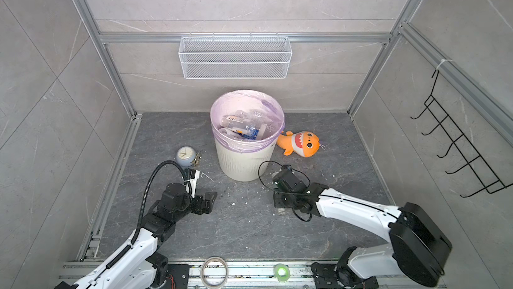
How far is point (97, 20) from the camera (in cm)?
88.9
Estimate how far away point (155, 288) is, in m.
0.720
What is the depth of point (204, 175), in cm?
99.1
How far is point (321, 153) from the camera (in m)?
1.066
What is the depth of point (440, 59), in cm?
71.5
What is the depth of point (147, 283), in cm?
61.9
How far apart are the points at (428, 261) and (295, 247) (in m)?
0.444
